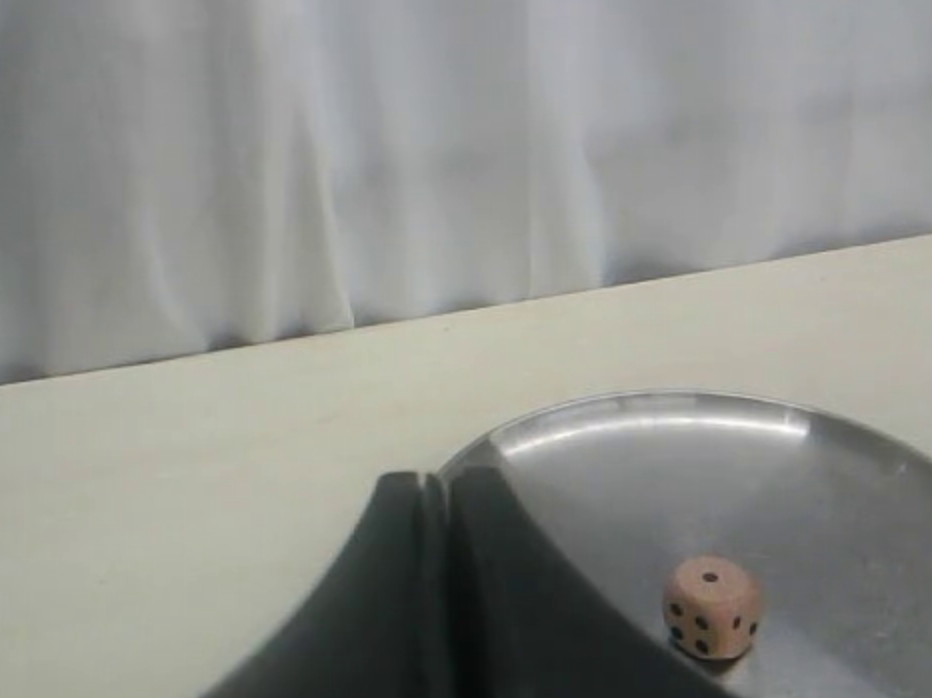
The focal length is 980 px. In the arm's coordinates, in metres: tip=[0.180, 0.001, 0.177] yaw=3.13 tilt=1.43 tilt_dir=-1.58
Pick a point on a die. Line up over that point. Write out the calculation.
Die: pixel (713, 611)
Spot straight below the gripper: below the image
Offset right in the image ~ 0.090 m
Offset up in the image ~ 0.179 m
Image right, in the arm's axes = (cos(yaw), sin(yaw)) = (cos(3.13), sin(3.13)) = (-1.000, 0.012)
Image up, in the arm's axes = (-sin(yaw), cos(yaw)) = (-0.012, -1.000)
Move = offset right * image right + offset up * image up = 0.090 * (-1.000, 0.012) + 0.179 * (-0.012, -1.000) = (-0.092, -0.178) m
New position = tip + move = (0.180, 0.001) + (-0.092, -0.178) = (0.088, -0.177) m
Length of the move = sqrt((-0.092)**2 + (-0.178)**2) = 0.200 m
Lined up already (within 0.02 m)? 0.200 >= 0.02, so no
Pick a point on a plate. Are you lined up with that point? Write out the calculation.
Plate: pixel (883, 551)
Spot straight below the gripper: below the image
Offset right in the image ~ 0.177 m
Offset up in the image ~ 0.235 m
Image right, in the arm's axes = (cos(yaw), sin(yaw)) = (cos(3.13), sin(3.13)) = (-1.000, 0.012)
Image up, in the arm's axes = (-sin(yaw), cos(yaw)) = (-0.012, -1.000)
Move = offset right * image right + offset up * image up = 0.177 * (-1.000, 0.012) + 0.235 * (-0.012, -1.000) = (-0.180, -0.233) m
New position = tip + move = (0.180, 0.001) + (-0.180, -0.233) = (0.000, -0.232) m
Length of the move = sqrt((-0.180)**2 + (-0.233)**2) = 0.294 m
Lined up (within 0.02 m)? 0.294 >= 0.02, so no
